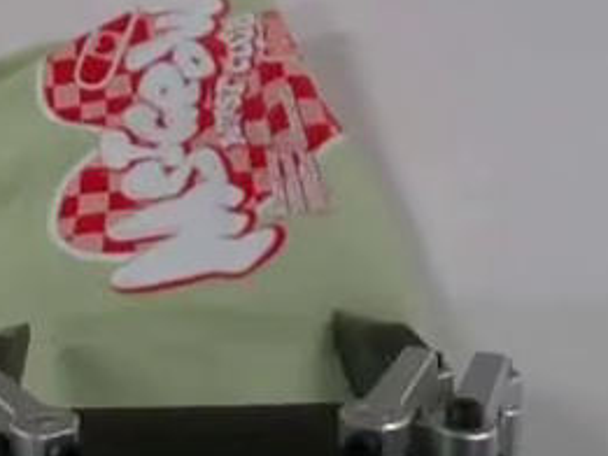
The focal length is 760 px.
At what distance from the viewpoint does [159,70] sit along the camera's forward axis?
0.301 metres

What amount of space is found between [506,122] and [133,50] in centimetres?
14.9

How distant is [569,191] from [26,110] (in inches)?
8.04

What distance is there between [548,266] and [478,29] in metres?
0.137

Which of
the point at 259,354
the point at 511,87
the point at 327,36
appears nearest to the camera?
the point at 259,354

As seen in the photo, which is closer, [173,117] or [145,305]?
[145,305]

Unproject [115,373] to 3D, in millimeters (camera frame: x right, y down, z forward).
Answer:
(-56, 43, 225)

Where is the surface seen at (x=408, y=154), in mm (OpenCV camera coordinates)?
(38, -28, 297)

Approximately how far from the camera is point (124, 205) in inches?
10.33

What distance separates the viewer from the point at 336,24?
0.367 meters

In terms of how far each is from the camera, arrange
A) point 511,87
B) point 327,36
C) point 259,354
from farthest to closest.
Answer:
point 327,36, point 511,87, point 259,354

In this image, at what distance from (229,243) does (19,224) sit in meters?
0.078

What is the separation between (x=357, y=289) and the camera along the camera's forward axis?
0.242 m

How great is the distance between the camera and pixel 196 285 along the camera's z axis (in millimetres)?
240

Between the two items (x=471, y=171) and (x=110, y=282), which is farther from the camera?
(x=471, y=171)

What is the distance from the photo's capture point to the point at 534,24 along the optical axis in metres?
0.347

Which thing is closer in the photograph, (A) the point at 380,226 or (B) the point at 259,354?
(B) the point at 259,354

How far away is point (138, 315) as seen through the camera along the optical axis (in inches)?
9.23

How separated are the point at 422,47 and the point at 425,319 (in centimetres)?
14.7

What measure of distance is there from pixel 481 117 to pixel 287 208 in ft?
0.307

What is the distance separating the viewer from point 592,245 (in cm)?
25.9

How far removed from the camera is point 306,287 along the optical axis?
0.241m

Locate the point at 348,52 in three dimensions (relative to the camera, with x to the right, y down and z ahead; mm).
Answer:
(19, -80, 350)
